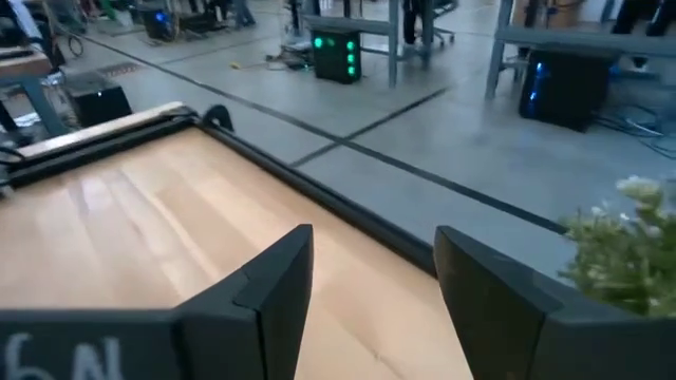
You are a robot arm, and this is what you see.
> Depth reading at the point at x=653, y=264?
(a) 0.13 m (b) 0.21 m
a
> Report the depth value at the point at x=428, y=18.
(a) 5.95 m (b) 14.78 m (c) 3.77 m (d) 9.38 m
c
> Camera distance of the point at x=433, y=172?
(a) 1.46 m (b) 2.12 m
b
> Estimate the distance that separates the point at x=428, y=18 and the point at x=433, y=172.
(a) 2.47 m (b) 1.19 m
a
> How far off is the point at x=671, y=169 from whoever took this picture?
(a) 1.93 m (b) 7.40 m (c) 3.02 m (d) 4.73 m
a
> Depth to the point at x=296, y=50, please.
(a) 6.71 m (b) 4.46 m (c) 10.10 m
b
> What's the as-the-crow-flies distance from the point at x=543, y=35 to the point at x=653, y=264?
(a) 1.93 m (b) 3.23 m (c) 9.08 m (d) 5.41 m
b
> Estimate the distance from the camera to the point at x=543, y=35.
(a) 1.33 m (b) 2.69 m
b
